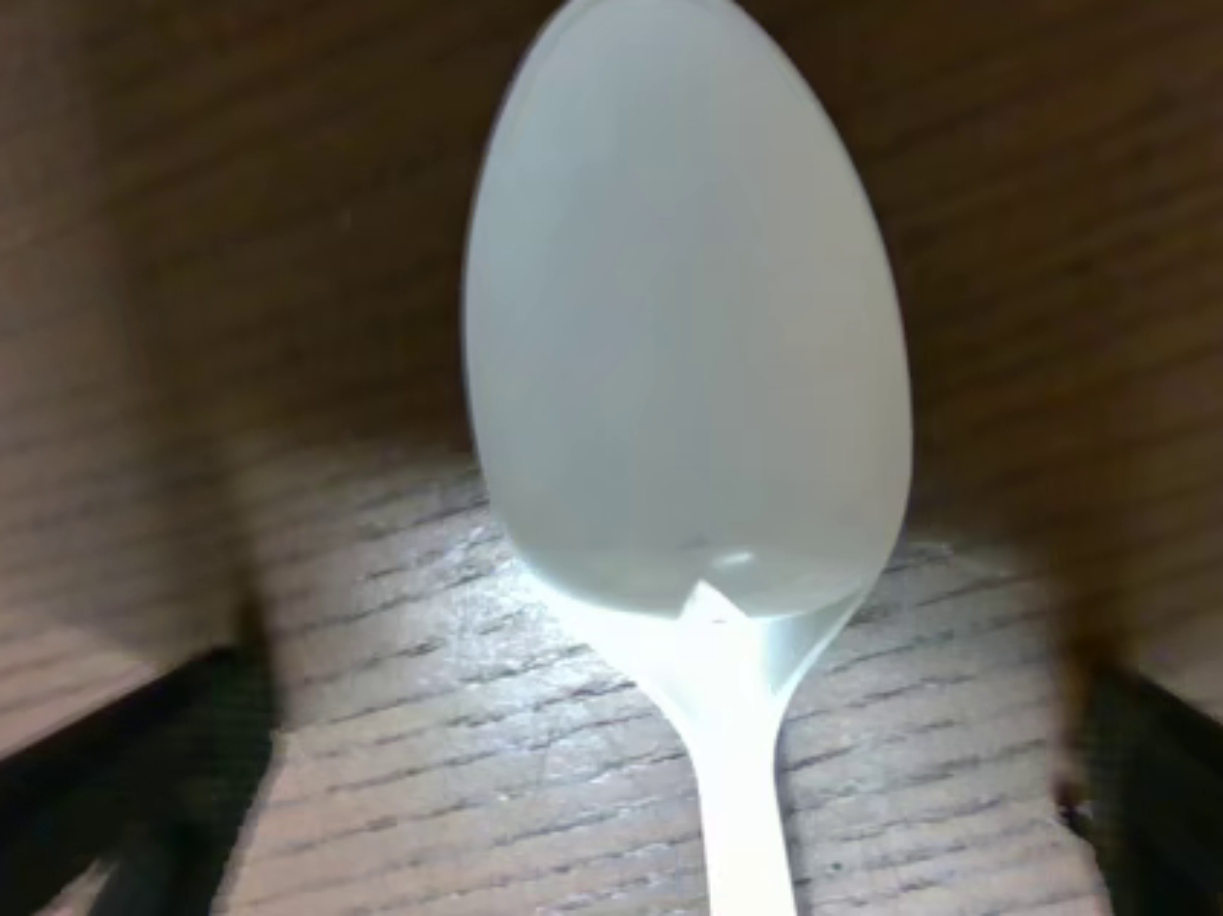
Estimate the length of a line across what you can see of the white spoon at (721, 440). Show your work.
Actual size ≈ 3.8 cm
Opposite edges: (486, 467), (907, 420)
Apparent size = √((907 - 486)² + (467 - 420)²) = 424 px
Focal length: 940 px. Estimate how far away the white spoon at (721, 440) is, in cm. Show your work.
Depth = focal length × actual size / apparent size = 940 × 3.8 / 424 = 8.4 cm
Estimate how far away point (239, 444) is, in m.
0.087
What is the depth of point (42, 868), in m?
0.061
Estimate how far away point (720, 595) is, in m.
0.090
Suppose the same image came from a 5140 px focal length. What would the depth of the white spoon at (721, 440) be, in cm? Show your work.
Depth = focal length × actual size / apparent size = 5140 × 3.8 / 424 = 46.1 cm
